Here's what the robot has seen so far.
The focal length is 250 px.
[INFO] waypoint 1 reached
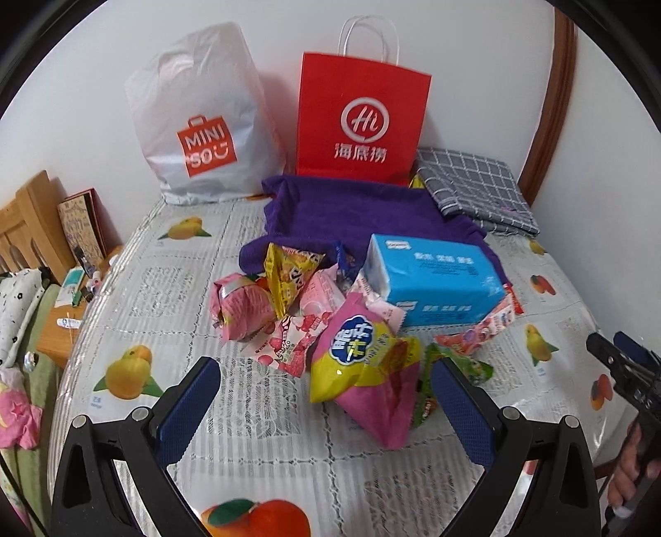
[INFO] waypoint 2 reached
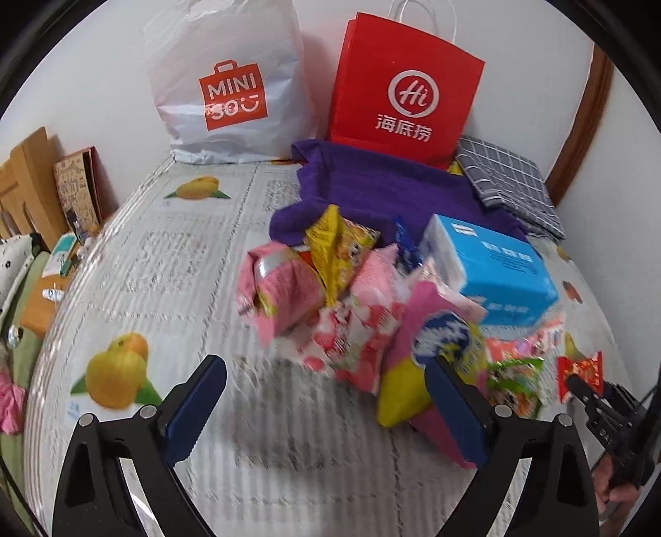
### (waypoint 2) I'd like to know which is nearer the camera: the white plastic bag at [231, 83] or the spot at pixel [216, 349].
That would be the spot at pixel [216, 349].

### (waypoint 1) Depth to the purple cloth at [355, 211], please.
42.0 centimetres from the camera.

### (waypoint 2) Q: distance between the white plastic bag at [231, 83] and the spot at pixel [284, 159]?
roughly 15.7 centimetres

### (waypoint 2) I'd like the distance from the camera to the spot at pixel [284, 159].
The camera is 37.1 centimetres from the spot at pixel [284, 159].

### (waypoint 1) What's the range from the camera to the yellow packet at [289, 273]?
Around 23.7 centimetres.

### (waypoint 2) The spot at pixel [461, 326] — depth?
Somewhere near 12.9 centimetres.

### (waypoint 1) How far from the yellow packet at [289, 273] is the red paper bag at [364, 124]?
About 31.6 centimetres, straight-line.

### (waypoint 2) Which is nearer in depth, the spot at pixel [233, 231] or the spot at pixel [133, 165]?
That's the spot at pixel [233, 231].

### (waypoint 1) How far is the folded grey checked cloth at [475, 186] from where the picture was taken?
Around 48.6 centimetres.

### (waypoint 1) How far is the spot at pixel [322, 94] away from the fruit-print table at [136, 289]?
I'd say 40.0 centimetres.

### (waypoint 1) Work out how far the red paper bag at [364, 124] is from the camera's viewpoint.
Its depth is about 37.2 centimetres.

